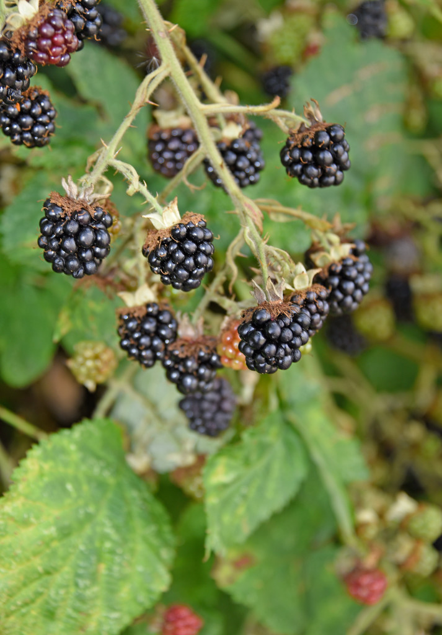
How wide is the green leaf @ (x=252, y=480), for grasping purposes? ~0.028 meters.
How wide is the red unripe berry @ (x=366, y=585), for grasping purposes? ~0.015 meters.
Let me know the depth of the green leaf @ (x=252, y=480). ~0.257 meters.
